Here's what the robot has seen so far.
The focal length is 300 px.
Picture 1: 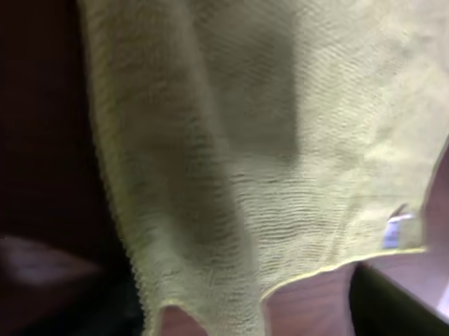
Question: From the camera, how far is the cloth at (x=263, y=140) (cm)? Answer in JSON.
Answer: {"value_cm": 11.3}

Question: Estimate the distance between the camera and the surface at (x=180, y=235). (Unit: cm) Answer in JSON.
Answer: {"value_cm": 9.6}

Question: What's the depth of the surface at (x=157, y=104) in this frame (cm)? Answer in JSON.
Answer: {"value_cm": 8.1}

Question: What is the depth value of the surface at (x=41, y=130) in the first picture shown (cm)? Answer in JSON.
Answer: {"value_cm": 6.9}

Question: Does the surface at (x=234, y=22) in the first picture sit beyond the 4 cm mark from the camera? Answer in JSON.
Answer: {"value": true}

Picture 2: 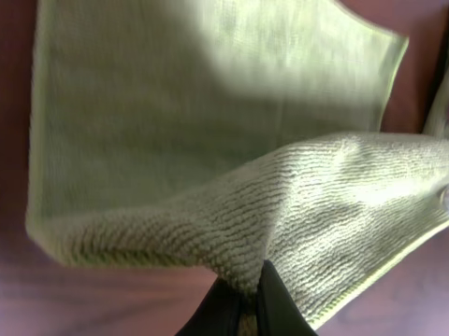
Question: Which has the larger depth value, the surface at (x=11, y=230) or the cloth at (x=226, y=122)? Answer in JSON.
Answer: {"value": "cloth at (x=226, y=122)"}

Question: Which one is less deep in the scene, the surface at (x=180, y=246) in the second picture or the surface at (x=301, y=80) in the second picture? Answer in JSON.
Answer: {"value": "surface at (x=180, y=246) in the second picture"}

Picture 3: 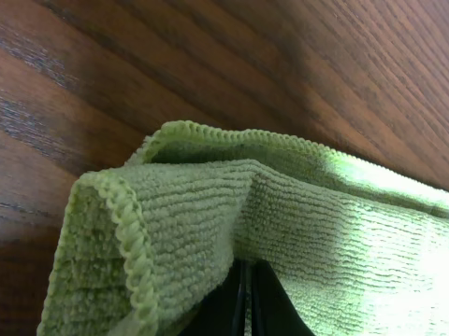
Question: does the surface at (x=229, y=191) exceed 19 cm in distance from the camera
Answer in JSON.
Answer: {"value": false}

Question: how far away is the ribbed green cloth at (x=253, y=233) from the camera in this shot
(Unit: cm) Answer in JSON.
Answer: {"value_cm": 9.6}

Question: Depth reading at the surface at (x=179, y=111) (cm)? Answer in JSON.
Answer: {"value_cm": 8.9}

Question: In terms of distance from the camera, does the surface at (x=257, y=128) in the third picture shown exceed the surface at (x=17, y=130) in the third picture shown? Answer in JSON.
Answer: {"value": true}

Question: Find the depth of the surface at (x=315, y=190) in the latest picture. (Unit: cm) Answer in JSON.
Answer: {"value_cm": 10.4}

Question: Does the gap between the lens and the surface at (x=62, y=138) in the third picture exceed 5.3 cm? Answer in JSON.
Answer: {"value": true}

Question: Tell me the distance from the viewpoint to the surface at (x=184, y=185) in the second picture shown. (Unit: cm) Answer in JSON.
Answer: {"value_cm": 18.4}

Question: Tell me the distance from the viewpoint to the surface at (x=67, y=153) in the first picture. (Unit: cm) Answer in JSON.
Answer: {"value_cm": 7.4}

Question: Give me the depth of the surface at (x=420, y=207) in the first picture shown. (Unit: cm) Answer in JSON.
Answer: {"value_cm": 27.1}

